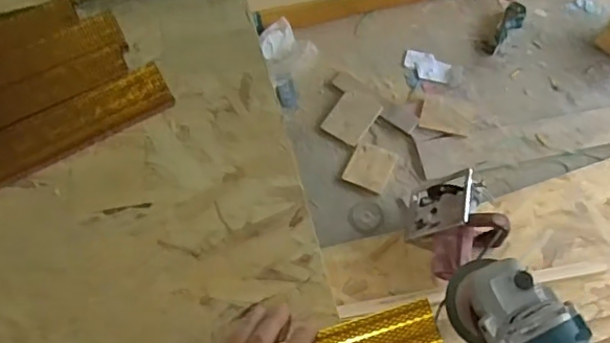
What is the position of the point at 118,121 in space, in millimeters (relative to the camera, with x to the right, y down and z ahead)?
(-200, -54, 660)

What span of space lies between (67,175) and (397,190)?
3.168 feet

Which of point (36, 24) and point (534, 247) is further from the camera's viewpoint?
point (534, 247)

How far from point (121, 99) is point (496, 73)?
124.1 cm

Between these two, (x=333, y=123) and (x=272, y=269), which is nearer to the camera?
(x=272, y=269)

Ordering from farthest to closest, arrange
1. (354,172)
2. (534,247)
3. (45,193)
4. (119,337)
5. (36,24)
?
(354,172) → (534,247) → (36,24) → (45,193) → (119,337)

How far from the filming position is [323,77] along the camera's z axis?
164.6 cm

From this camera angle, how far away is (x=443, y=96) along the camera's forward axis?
1590mm

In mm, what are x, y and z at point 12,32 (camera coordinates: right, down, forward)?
(-337, -162, 721)

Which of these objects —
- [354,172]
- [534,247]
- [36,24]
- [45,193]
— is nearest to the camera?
[45,193]

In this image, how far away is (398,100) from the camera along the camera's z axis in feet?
5.264

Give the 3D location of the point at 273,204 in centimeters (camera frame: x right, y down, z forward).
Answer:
(-3.1, 3.4, 60.3)

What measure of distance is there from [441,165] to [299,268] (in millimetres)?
1011

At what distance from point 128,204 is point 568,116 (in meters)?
1.351

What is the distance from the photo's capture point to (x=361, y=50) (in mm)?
1694

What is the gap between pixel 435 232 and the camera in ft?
4.311

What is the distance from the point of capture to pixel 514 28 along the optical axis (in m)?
1.680

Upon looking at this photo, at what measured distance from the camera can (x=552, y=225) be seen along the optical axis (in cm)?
136.7

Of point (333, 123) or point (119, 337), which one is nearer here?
point (119, 337)

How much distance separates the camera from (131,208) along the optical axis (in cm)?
62.1

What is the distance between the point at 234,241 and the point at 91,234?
0.476 ft

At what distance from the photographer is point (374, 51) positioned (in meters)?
1.692

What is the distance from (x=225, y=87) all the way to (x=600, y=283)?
1.052 meters
